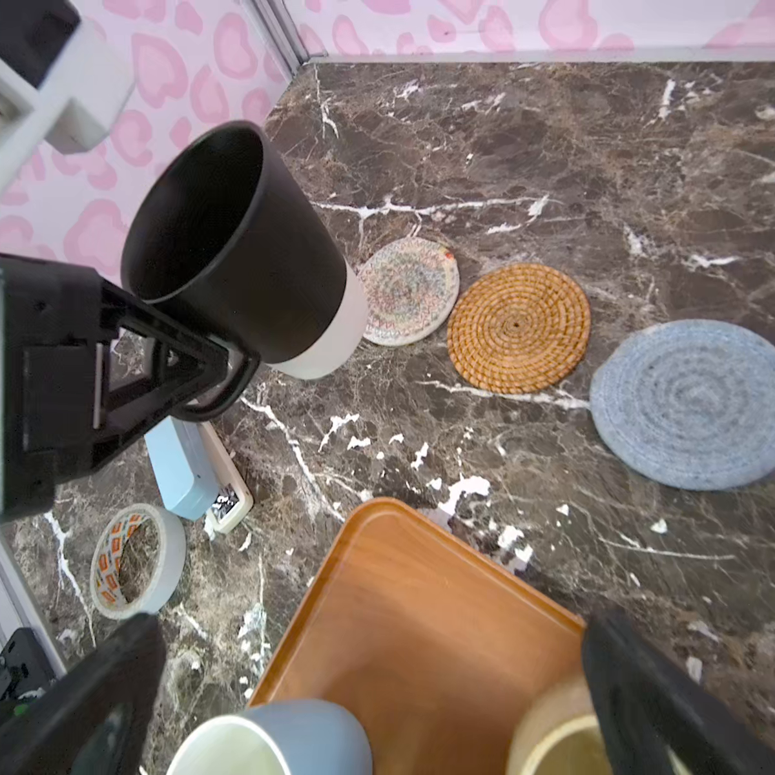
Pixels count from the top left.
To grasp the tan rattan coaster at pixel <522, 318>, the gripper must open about 10.4 cm.
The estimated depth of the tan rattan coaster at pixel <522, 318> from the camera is 33.8 cm.
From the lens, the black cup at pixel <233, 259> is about 16.6 cm away.
